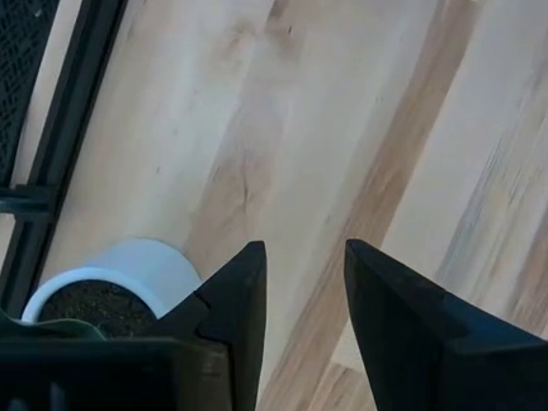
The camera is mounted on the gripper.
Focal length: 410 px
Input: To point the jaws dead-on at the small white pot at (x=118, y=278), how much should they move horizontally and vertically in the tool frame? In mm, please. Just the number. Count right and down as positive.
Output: [-96, 74]
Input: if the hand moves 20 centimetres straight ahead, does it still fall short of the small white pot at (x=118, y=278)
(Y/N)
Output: N.
